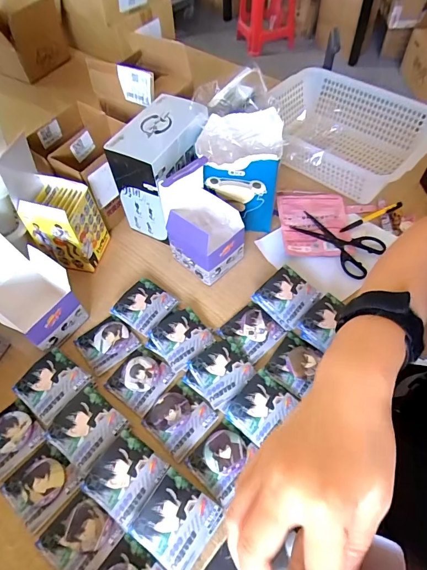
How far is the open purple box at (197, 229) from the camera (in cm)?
61.3
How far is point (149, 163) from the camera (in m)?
0.623
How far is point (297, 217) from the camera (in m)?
0.695
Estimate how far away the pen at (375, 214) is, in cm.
69.8
